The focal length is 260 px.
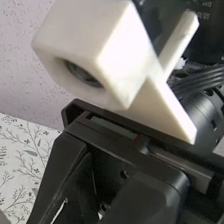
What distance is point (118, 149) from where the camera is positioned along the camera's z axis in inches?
5.62

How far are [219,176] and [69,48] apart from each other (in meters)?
0.090

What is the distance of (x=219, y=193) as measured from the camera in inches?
5.23

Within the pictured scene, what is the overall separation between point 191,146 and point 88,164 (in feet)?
0.175

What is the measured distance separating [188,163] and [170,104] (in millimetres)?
36

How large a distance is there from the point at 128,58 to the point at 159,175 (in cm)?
6.6

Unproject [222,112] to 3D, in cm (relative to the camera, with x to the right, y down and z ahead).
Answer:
(6.4, 0.2, 18.5)

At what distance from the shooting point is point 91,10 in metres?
0.084

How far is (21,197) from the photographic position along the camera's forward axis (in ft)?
1.500

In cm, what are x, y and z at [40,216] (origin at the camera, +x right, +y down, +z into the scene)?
(-3.8, 5.2, 13.0)

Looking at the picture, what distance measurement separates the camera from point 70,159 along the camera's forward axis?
0.471ft

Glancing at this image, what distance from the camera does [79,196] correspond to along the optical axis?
0.507 ft

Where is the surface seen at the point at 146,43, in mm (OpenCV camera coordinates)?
(9, -19, 89)

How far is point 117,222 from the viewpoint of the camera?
12.0cm

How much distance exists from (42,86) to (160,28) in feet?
2.029

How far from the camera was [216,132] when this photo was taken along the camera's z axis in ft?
0.592

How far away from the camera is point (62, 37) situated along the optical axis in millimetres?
86
